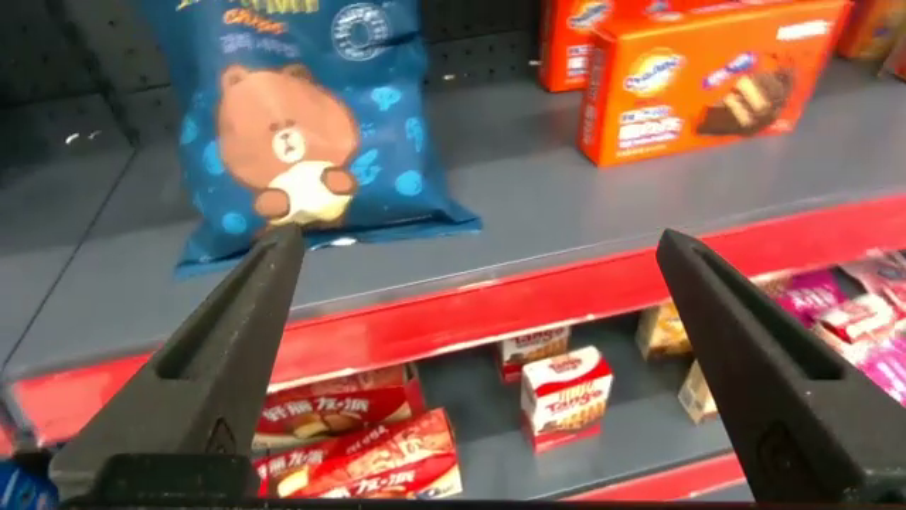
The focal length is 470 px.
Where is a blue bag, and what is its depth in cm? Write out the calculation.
Position in the image: (306, 121)
Opposite edges: (179, 135), (422, 101)
Apparent size = sqrt((422 - 179)^2 + (135 - 101)^2) = 245 px
Actual size: about 14.1 cm
Distance = focal length * actual size / apparent size = 470 * 14.1 / 245 = 27.0 cm
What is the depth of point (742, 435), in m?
0.089
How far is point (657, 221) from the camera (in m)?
0.295
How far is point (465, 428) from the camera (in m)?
0.596
